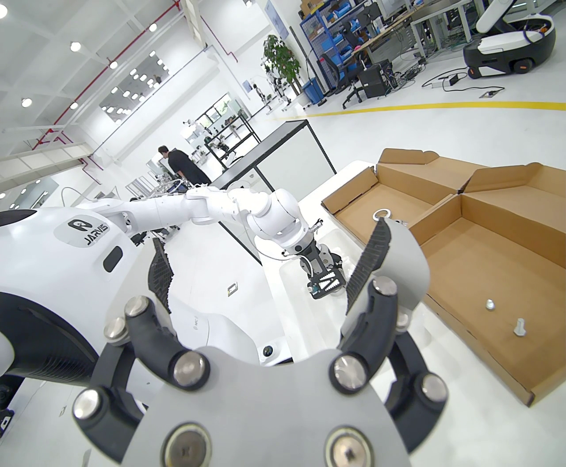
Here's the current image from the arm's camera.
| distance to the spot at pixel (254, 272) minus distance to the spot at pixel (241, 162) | 0.74 m |
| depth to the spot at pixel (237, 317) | 1.71 m |
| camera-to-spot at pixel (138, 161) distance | 5.71 m |
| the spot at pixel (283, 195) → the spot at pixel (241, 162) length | 0.93 m |
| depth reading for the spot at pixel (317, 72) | 4.21 m |
